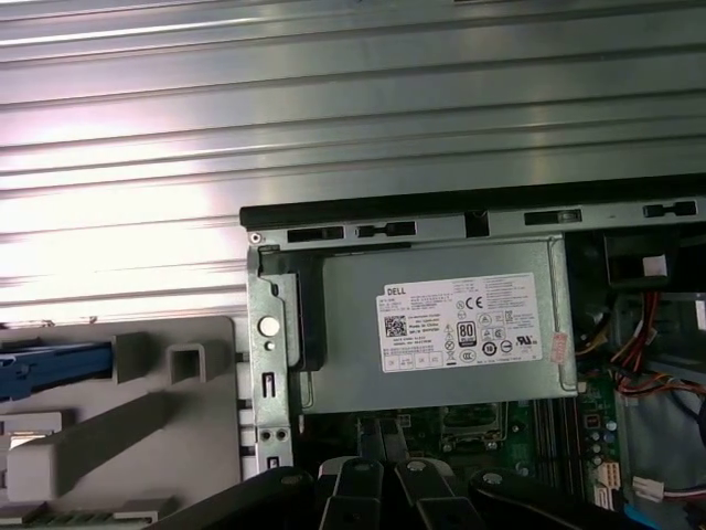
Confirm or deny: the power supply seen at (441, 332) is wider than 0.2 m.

No

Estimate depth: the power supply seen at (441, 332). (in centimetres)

21.2 cm from the camera.

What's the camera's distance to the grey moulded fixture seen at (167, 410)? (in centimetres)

Close to 36.9 cm.

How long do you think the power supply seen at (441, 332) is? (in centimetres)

Roughly 11.9 cm at its longest.

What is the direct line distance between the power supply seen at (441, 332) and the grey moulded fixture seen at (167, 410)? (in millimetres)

Approximately 270 mm.

